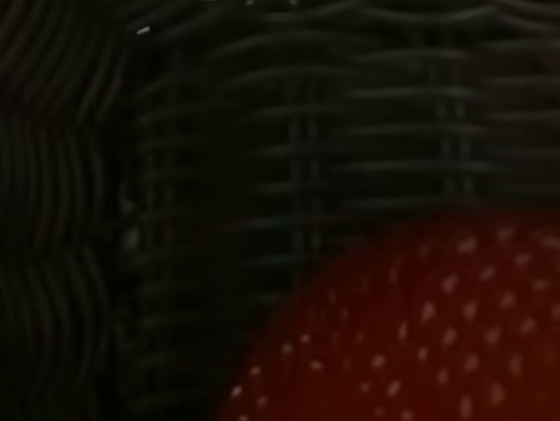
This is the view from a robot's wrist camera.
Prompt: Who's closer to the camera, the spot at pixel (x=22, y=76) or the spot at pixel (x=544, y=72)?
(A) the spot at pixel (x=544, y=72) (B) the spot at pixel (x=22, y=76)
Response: (B)

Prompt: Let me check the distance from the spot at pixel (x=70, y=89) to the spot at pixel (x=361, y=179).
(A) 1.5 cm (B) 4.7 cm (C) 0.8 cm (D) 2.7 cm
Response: (B)

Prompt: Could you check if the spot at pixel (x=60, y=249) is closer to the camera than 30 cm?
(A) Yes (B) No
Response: (A)

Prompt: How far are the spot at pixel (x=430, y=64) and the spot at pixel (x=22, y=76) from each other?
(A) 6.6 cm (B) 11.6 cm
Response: (A)

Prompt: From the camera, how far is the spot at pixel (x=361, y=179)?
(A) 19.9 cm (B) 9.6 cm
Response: (A)

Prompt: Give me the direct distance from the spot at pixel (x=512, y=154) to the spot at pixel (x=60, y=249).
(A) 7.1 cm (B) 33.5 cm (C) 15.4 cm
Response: (A)

